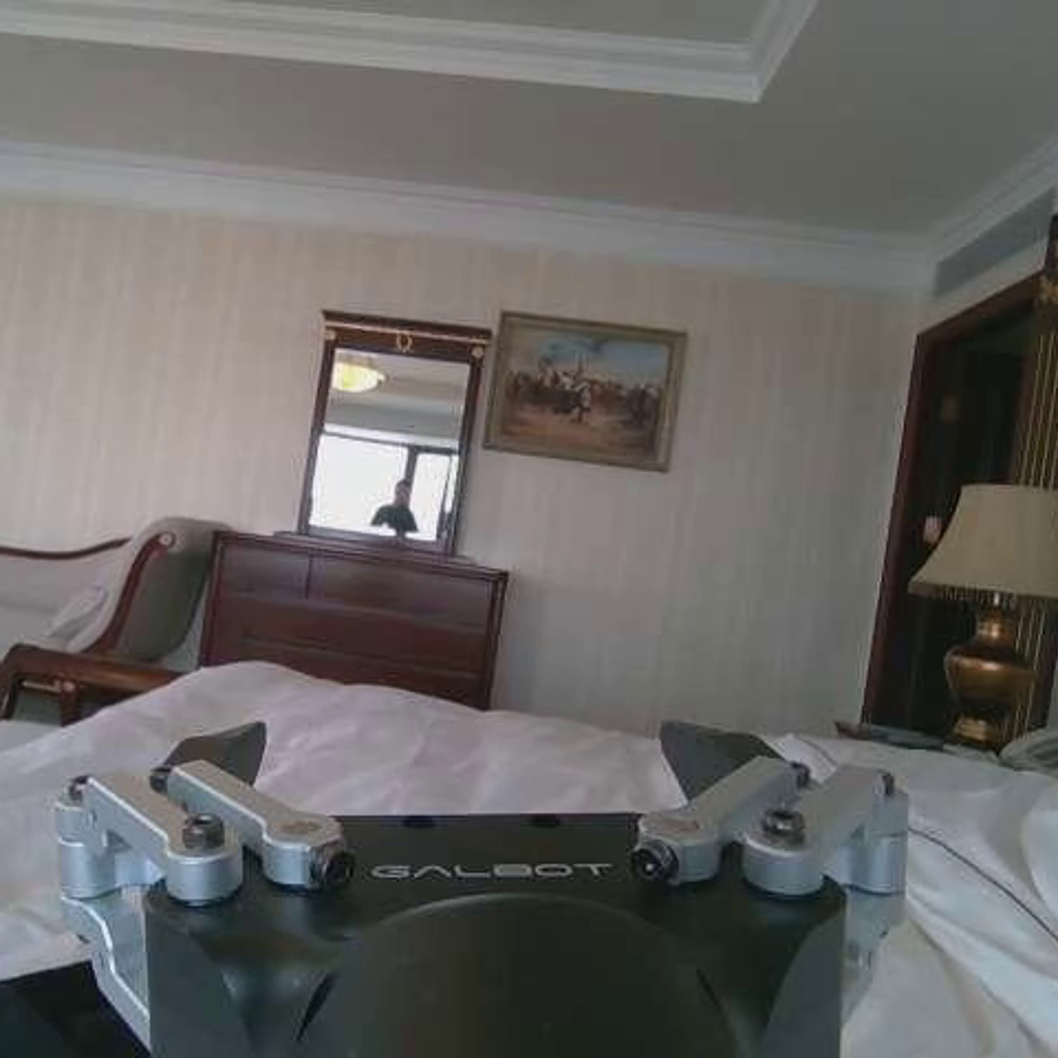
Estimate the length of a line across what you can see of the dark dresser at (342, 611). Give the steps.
True size: about 111.8 cm
Endpoints: (209, 590), (496, 636)
Size in the image = sqrt((496 - 209)^2 + (636 - 590)^2) = 291 px
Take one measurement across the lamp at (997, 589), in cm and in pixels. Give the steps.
True size: about 56.2 cm
Endpoints: (967, 485), (1027, 688)
Size in the image = sqrt((1027 - 967)^2 + (688 - 485)^2) = 212 px
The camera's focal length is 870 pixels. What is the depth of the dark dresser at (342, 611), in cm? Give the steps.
Distance from the camera = focal length * true size / size in the image = 870 * 111.8 / 291 = 334.2 cm
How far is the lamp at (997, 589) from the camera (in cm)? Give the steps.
Distance from the camera = focal length * true size / size in the image = 870 * 56.2 / 212 = 230.6 cm
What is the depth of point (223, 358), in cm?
383.0
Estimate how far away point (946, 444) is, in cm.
341.1
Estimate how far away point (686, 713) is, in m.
3.593
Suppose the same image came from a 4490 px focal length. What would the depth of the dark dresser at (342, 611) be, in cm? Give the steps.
Distance from the camera = focal length * true size / size in the image = 4490 * 111.8 / 291 = 1725.0 cm
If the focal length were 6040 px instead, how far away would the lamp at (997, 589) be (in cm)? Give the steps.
Distance from the camera = focal length * true size / size in the image = 6040 * 56.2 / 212 = 1601.2 cm
